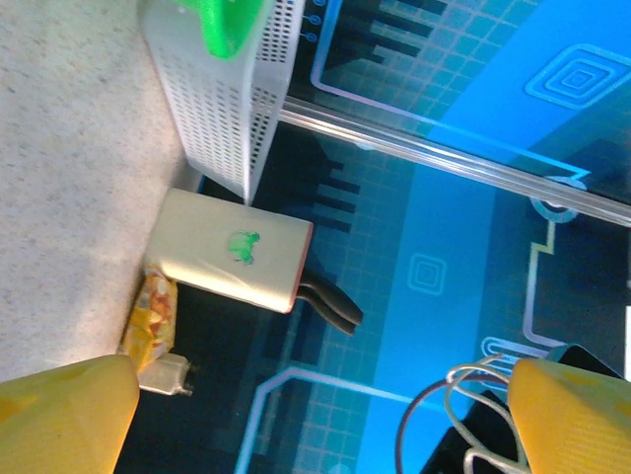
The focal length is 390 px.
Give three numbers, x, y, z, in mm: the position of the snack packet relative to the camera, with axes x right, y down, z forward.
[-206, 123, 476]
